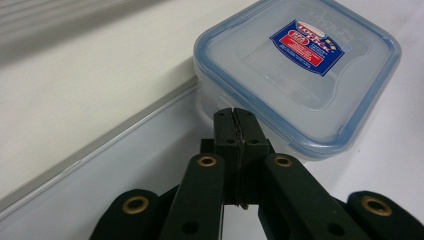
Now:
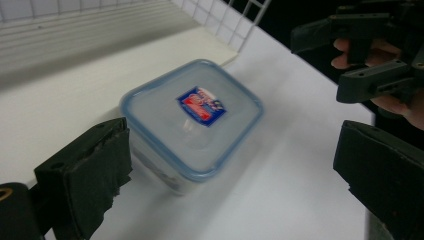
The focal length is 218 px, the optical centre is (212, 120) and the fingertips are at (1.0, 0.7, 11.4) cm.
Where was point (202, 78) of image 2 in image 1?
[300, 9]
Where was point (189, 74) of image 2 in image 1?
[281, 5]
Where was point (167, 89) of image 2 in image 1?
[255, 26]
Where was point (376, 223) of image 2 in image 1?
out of view
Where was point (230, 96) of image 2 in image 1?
[345, 32]
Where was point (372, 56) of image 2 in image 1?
out of view
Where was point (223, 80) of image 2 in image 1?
[330, 11]
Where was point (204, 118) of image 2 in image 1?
[315, 63]
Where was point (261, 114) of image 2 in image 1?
[397, 55]
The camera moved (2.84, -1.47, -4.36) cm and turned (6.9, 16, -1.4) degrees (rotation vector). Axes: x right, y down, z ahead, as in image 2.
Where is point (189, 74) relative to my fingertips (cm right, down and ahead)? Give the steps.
Same point in image 1: (281, 5)
Lens distortion: small
Corrected for the turn = (281, 5) rotated by (-6.9, -16, 1.4) degrees = (218, 42)
Parallax in y = 42 - 74 = -32 px
Pixels from centre = 42 - 120 = -78 px
Depth = (focal length * move down - pixels from centre * move ahead) / parallax = (218 * (-1.47) - (-78) * (-4.36)) / (-32) = (-320.46 - 340.08) / (-32) = -660.54 / (-32) = 20.6 cm
Right of the camera = (x - centre x) * depth / focal length = (189 - 212) * 20.6 / 218 = -2.2 cm
Down from the camera = (y - centre y) * depth / focal length = (74 - 120) * 20.6 / 218 = -4.3 cm
From the fingertips = (right, down, depth) - fingertips = (-2.2, -4.3, 20.6) - (1.0, 0.7, 11.4) = (-3.2, -5.0, 9.2) cm
Is that point where the fingertips would close? no
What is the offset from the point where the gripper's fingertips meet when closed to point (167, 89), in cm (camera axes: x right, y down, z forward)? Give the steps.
Same point in image 1: (255, 26)
Lens distortion: small
Corrected for the turn = (255, 26) rotated by (-6.9, -16, 1.4) degrees = (195, 57)
Parallax in y = 57 - 89 = -32 px
Pixels from centre = 57 - 120 = -63 px
Depth = (focal length * move down - pixels from centre * move ahead) / parallax = (218 * (-1.47) - (-63) * (-4.36)) / (-32) = (-320.46 - 274.68) / (-32) = -595.14 / (-32) = 18.6 cm
Right of the camera = (x - centre x) * depth / focal length = (167 - 212) * 18.6 / 218 = -3.8 cm
Down from the camera = (y - centre y) * depth / focal length = (89 - 120) * 18.6 / 218 = -2.6 cm
From the fingertips = (right, down, depth) - fingertips = (-3.8, -2.6, 18.6) - (1.0, 0.7, 11.4) = (-4.8, -3.3, 7.2) cm
Is that point where the fingertips would close? no
